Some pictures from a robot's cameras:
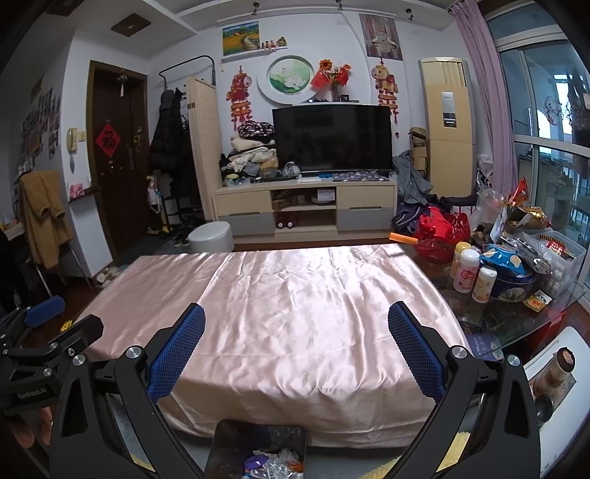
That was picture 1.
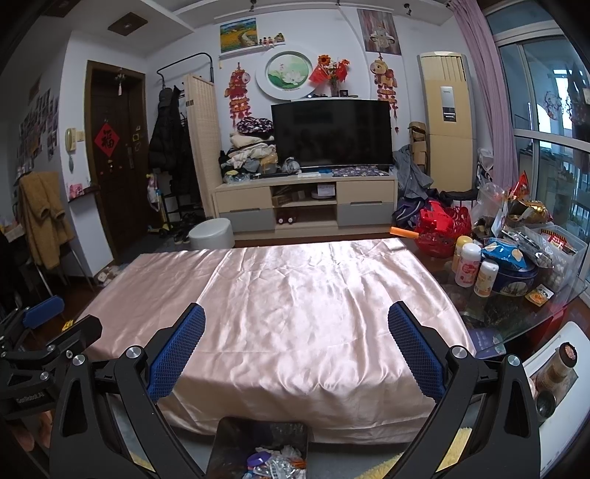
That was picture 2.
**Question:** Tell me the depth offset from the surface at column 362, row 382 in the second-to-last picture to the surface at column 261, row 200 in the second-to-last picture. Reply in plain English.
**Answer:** The gap is 1.47 meters.

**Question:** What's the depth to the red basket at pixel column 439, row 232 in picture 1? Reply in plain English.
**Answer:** It's roughly 0.59 meters from the lens.

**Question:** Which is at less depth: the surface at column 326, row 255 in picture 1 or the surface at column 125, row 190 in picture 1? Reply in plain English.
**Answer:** The surface at column 326, row 255 in picture 1, by the look of it.

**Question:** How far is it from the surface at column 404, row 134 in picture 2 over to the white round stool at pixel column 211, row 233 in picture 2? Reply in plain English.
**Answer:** Estimated: 2.01 meters.

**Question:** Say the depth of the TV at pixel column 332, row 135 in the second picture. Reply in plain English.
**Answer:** 1.86 meters from the camera.

